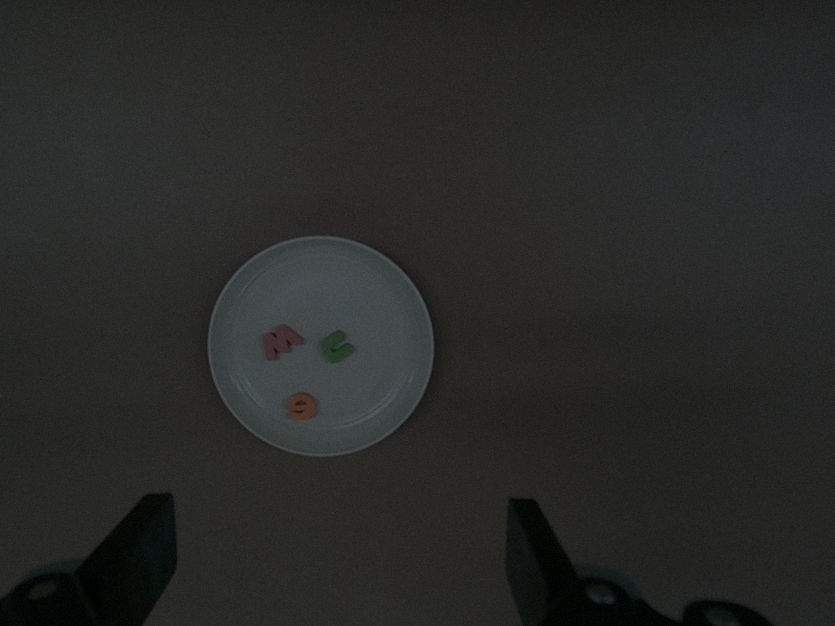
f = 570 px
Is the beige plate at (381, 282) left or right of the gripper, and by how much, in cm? right by 1.3
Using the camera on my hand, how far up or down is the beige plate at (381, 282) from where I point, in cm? up by 4.0
